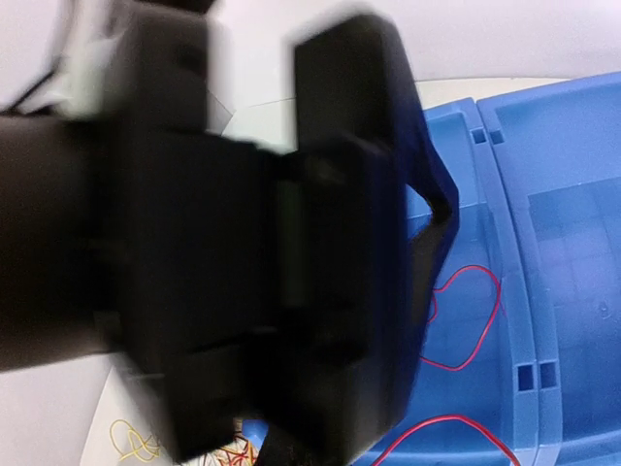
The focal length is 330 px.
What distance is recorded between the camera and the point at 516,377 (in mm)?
112

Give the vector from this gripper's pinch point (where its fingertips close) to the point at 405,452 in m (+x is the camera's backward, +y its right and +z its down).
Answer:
(-0.110, 0.076, 0.111)

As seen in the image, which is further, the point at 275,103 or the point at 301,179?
the point at 275,103

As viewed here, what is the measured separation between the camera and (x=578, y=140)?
183 mm

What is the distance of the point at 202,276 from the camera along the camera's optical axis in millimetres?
38

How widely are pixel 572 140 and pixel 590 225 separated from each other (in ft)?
0.246

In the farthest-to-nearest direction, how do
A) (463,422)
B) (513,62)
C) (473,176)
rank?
(513,62), (473,176), (463,422)

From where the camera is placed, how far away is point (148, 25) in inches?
1.22

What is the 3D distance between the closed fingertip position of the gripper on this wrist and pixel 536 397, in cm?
9.7

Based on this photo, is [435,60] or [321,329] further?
[435,60]

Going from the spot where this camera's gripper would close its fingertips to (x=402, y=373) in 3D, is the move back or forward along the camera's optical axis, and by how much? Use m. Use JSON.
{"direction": "back", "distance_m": 0.050}

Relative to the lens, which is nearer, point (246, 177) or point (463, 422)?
point (246, 177)

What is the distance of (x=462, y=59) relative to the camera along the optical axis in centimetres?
33.0

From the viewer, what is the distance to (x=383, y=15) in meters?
0.320

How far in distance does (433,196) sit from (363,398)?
0.068m

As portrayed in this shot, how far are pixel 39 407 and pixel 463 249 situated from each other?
0.587m

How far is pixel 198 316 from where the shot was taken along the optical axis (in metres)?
0.038

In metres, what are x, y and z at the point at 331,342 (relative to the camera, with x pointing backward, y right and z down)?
(-0.040, 0.003, 0.013)

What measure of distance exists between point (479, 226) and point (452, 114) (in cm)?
11.1

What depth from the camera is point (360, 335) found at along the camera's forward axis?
0.036 m

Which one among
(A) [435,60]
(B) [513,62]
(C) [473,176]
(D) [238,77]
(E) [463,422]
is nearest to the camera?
(E) [463,422]

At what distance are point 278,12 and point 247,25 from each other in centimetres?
5.7

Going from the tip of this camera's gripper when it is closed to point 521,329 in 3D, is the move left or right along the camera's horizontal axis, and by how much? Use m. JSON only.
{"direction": "right", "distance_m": 0.095}

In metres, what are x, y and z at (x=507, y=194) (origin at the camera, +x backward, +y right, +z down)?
(-0.153, 0.108, -0.021)

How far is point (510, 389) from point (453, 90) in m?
0.350

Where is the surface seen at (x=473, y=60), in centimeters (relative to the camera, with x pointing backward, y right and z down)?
(-32.4, 20.0, -20.5)

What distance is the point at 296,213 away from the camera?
0.043m
